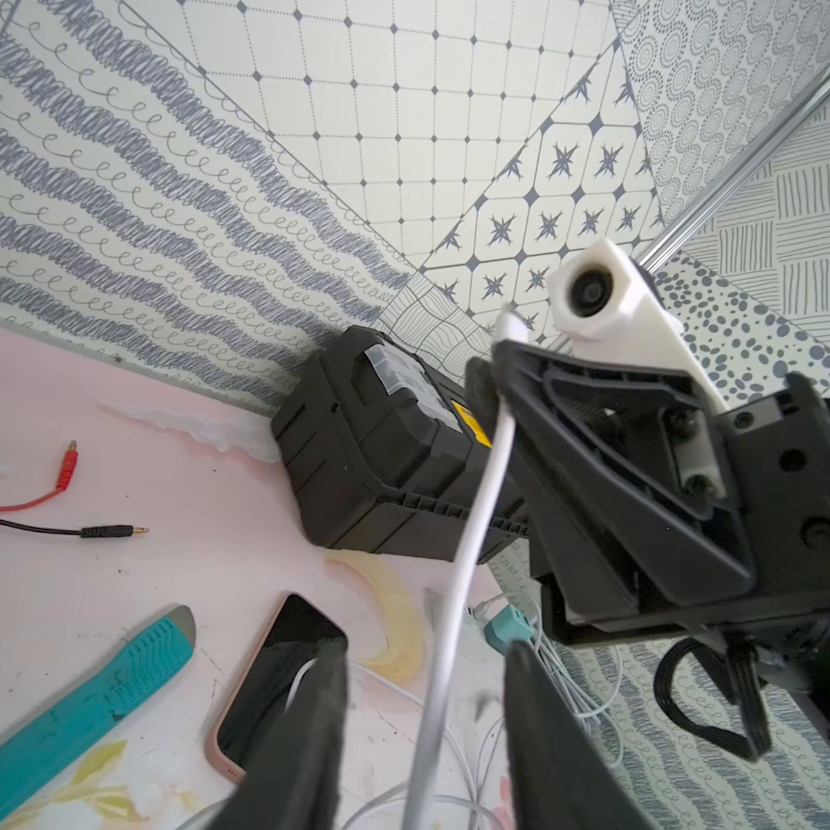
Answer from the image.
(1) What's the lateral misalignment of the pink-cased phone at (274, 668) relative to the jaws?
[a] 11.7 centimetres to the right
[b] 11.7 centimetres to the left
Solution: b
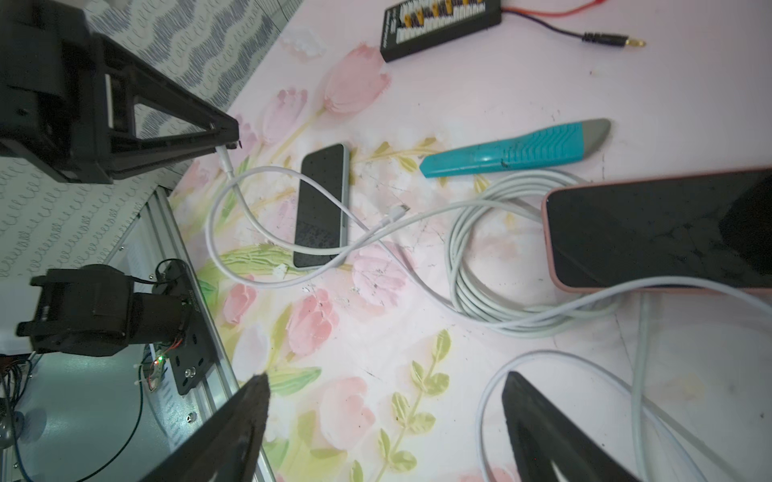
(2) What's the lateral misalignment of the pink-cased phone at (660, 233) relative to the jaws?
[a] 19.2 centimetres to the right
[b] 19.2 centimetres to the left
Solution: a
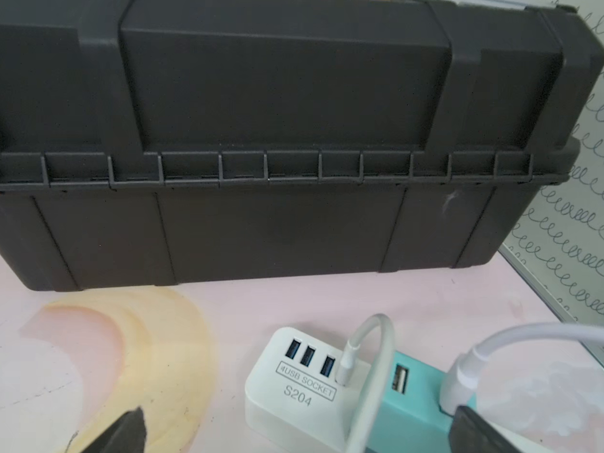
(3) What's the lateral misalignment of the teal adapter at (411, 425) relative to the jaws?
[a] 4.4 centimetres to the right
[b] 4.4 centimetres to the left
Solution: a
